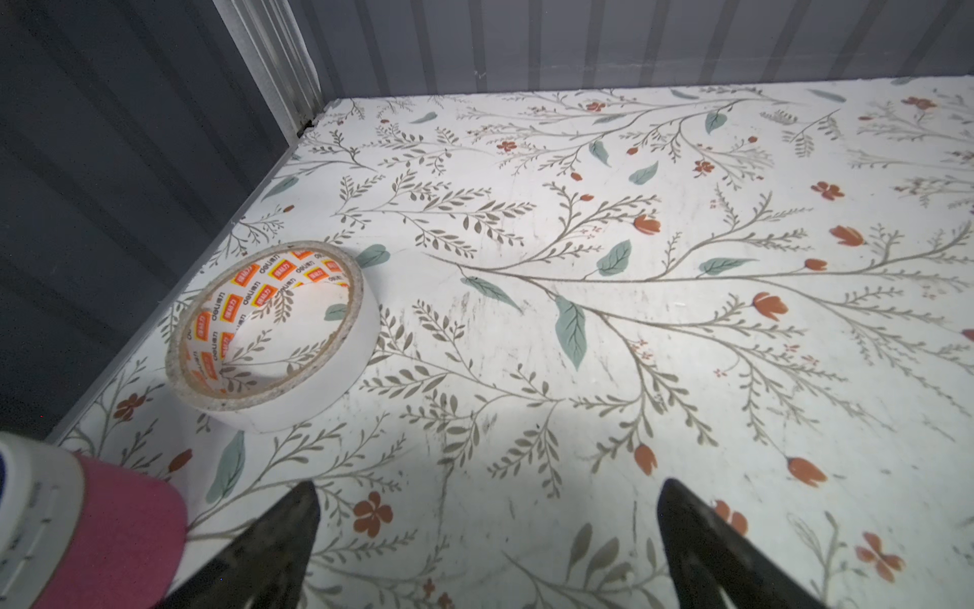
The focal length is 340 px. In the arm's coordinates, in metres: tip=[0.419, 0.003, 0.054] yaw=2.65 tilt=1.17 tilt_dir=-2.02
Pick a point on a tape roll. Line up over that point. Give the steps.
Tape roll: pixel (275, 335)
Spot straight below the gripper: (496, 529)
Gap right in the image ≈ -0.116 m
Gap up in the image ≈ 0.087 m
Image right, in the arm's axes = (cos(yaw), sin(yaw)) = (cos(2.65), sin(2.65)) = (-0.882, 0.472)
Image up, in the arm's axes = (-sin(yaw), cos(yaw)) = (-0.472, -0.882)
Move = gap right × image right + gap up × image up = -0.116 × (-0.882, 0.472) + 0.087 × (-0.472, -0.882) = (0.061, -0.131) m
Goal = tip + move = (0.419, 0.003) + (0.061, -0.131) = (0.480, -0.128) m
Distance to move = √(0.061² + (-0.131)²) = 0.145 m
Lined up already (within 0.02 m)? 0.145 ≥ 0.02, so no
